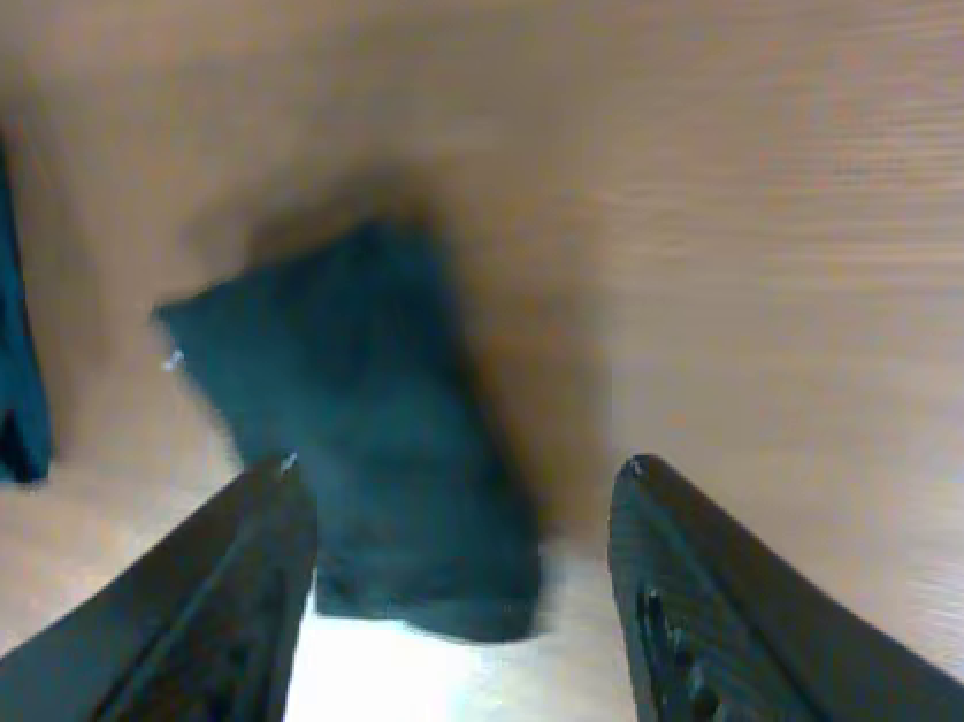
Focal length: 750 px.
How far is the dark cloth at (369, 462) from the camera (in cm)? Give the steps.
Real span ≈ 16.1 cm
Opposite edges: (289, 261), (436, 630)
Span in pixels = sqrt((436 - 289)^2 + (630 - 261)^2) = 397 px
Depth = focal length * real span / span in pixels = 750 * 16.1 / 397 = 30.4 cm
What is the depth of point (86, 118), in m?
0.42
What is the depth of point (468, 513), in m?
0.29
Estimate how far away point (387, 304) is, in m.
0.29
